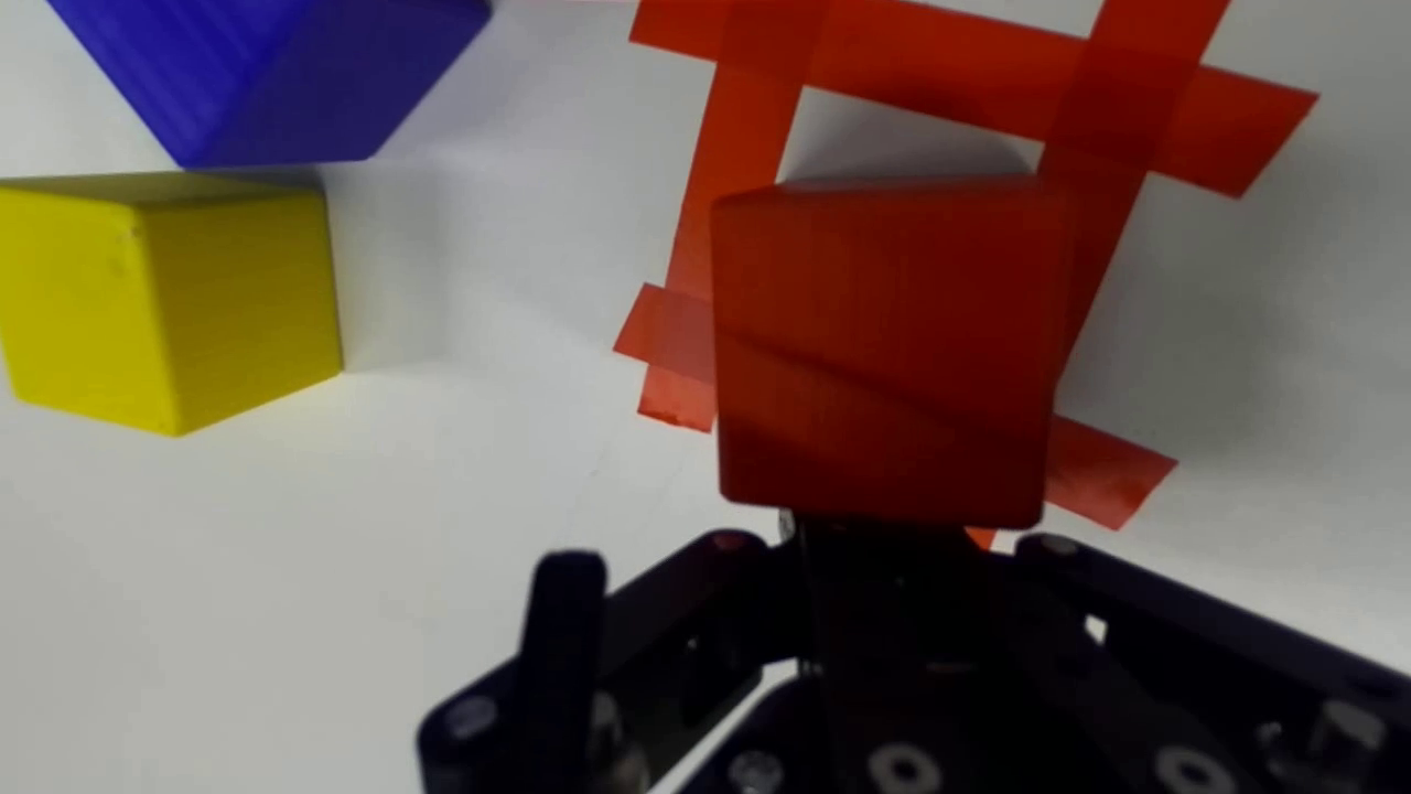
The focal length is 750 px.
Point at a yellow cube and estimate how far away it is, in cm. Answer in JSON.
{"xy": [169, 307], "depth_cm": 15.3}
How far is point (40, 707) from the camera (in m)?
0.306
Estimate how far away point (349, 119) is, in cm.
15.9
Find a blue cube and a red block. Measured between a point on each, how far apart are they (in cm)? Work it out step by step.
Blue cube: at (261, 81), depth ~ 12.9 cm
Red block: at (894, 279), depth ~ 10.5 cm
Difference in the image plane ~ 10.9 cm
Depth difference = 12.9 - 10.5 = 2.4 cm
Straight-line distance = sqrt(difference in the image plane**2 + depth difference**2) = sqrt(10.9**2 + 2.4**2) = 11.2 cm
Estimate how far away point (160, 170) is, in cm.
20.4
